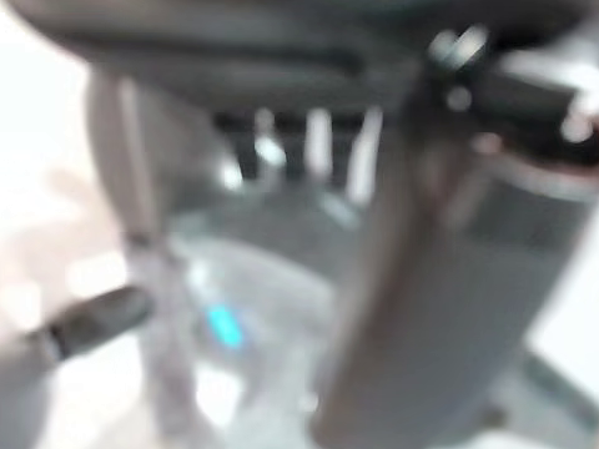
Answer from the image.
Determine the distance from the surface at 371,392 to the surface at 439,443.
I'd say 2.4 cm.

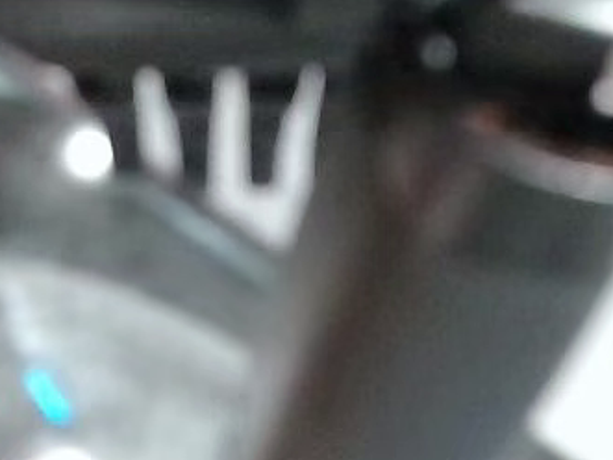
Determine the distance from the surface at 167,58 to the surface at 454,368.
I'd say 4.8 cm.

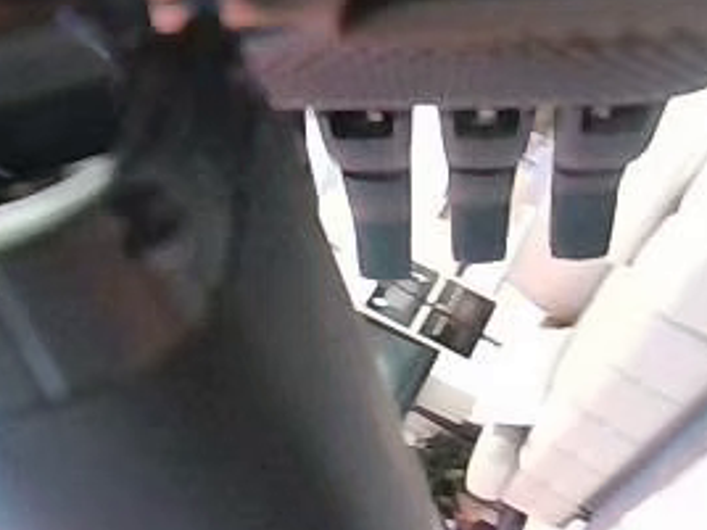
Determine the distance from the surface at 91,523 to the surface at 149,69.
I'd say 3.5 cm.

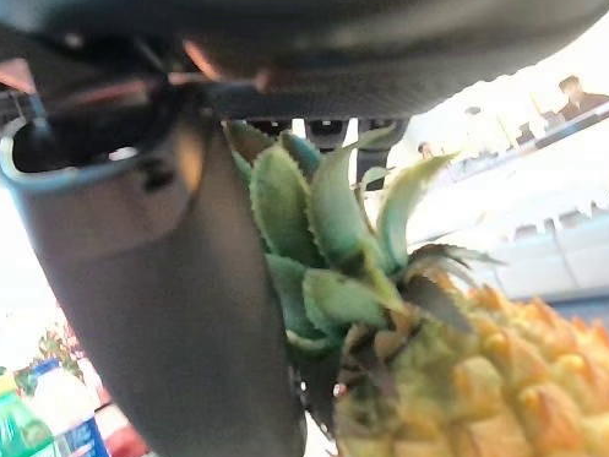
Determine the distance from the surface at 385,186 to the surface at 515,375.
I'd say 5.0 cm.

